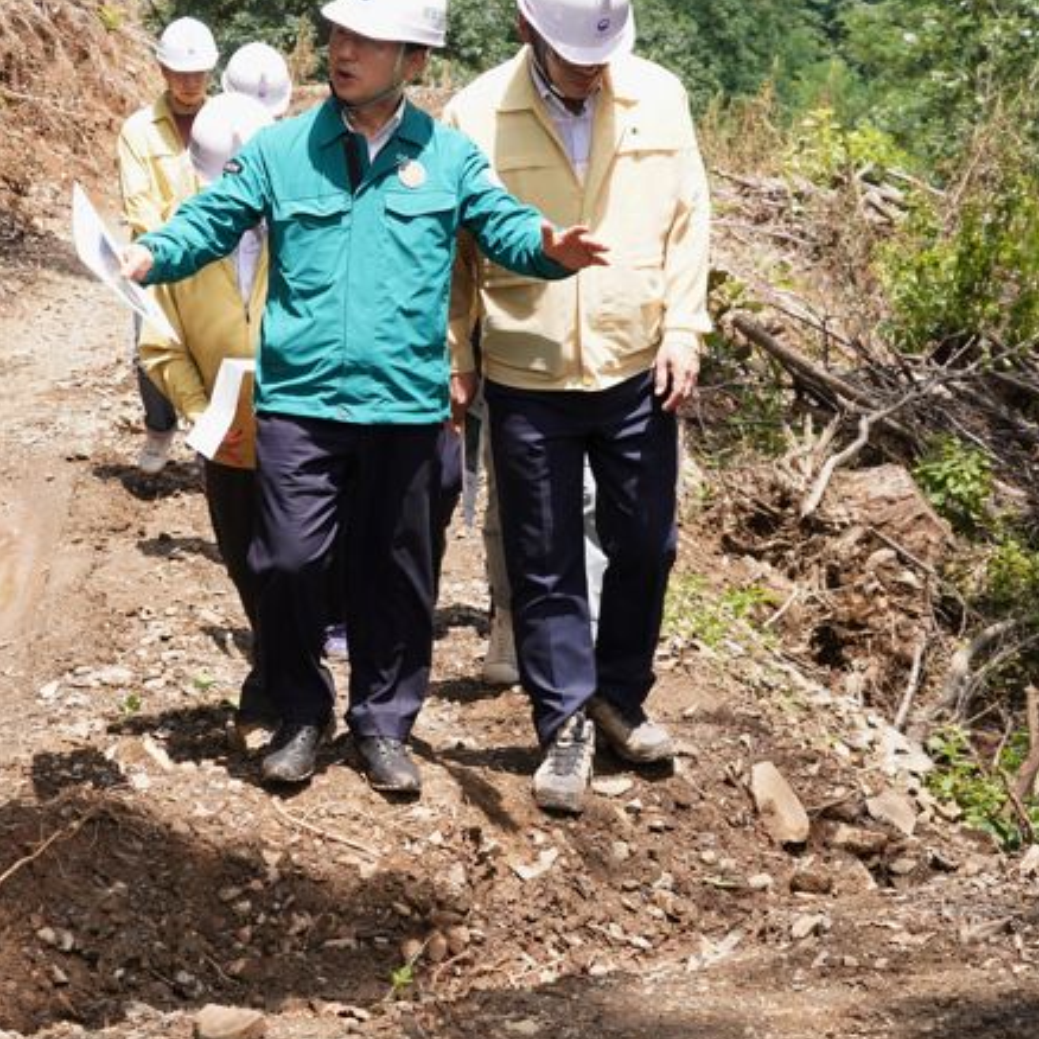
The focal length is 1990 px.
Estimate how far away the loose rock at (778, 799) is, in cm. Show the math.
Endpoints: (753, 763), (801, 847)
Physical size ~ 27.6 cm
Size in pixels = sqrt((801 - 753)**2 + (847 - 763)**2) = 97 px
Distance from the camera = focal length * physical size / size in pixels = 1990 * 27.6 / 97 = 566.2 cm
